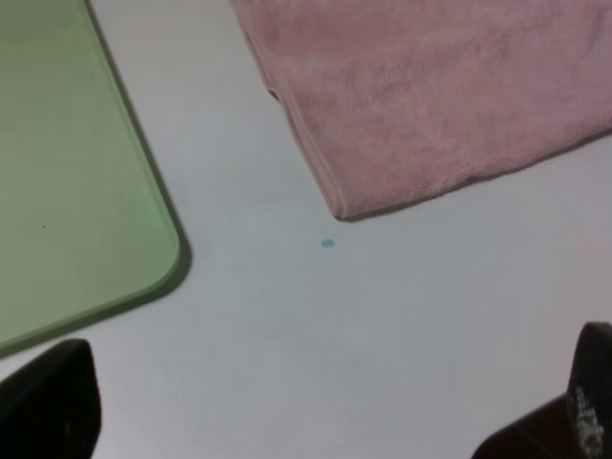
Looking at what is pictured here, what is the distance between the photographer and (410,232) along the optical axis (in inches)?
16.57

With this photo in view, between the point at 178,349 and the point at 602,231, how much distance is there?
0.306 m

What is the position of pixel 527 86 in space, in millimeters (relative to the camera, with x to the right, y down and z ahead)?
(185, -117, 490)

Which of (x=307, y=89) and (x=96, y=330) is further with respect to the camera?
(x=307, y=89)

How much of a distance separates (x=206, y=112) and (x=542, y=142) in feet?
0.893

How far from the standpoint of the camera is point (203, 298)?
15.48 inches

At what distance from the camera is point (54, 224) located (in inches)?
16.75

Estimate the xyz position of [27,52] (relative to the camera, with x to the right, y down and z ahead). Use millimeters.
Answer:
(-251, -158, 530)

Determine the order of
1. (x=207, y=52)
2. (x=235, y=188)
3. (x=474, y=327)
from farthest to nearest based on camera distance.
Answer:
(x=207, y=52) > (x=235, y=188) > (x=474, y=327)

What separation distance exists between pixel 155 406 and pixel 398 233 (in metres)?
0.200

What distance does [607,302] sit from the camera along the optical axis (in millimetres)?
388

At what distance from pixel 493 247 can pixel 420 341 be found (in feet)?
0.304

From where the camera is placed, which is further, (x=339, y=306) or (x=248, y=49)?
(x=248, y=49)

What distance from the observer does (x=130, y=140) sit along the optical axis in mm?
470

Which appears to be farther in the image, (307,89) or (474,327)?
(307,89)

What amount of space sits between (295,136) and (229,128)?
2.21 inches

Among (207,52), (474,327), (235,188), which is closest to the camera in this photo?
(474,327)

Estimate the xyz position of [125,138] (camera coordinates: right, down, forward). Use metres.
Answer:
(-0.144, -0.072, 0.471)

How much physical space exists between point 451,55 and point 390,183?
15.1 cm

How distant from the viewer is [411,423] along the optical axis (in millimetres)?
346

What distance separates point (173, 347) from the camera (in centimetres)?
37.4

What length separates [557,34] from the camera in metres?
0.520

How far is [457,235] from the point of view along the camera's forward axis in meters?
0.419
